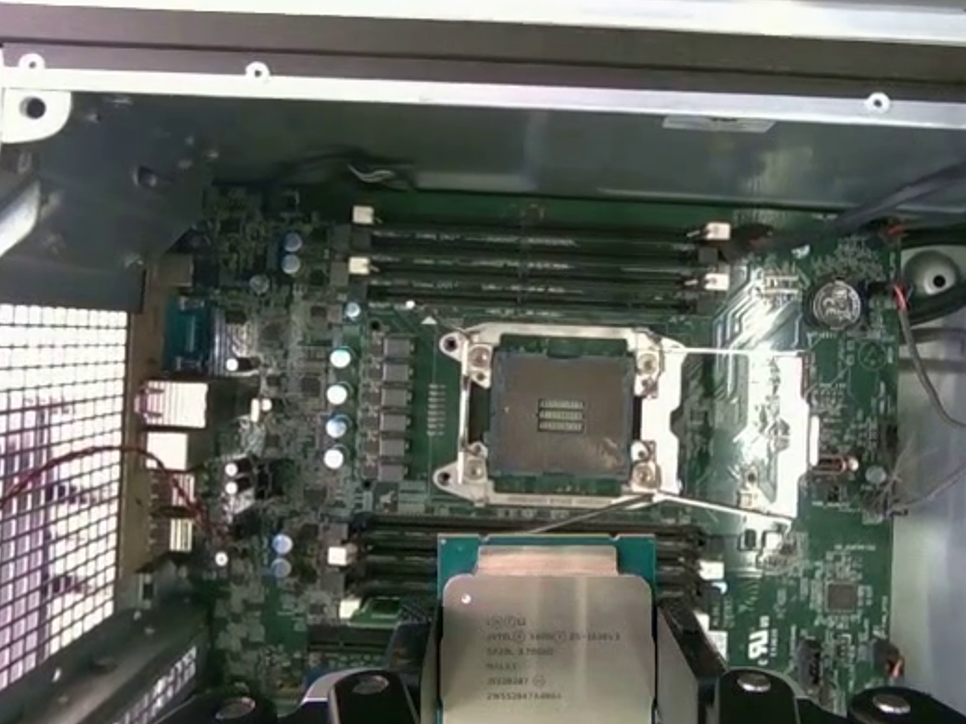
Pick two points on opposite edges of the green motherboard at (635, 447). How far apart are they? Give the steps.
True span ≈ 28.4 cm
Endpoints: (217, 442), (896, 451)
Span in pixels = sqrt((896 - 217)^2 + (451 - 442)^2) = 679 px
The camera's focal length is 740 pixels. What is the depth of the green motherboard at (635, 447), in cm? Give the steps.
Depth = focal length * true span / span in pixels = 740 * 28.4 / 679 = 31.0 cm
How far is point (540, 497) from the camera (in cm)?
30.6
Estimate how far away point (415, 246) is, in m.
0.306
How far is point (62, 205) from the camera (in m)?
0.188
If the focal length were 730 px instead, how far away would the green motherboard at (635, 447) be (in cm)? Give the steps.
Depth = focal length * true span / span in pixels = 730 * 28.4 / 679 = 30.5 cm
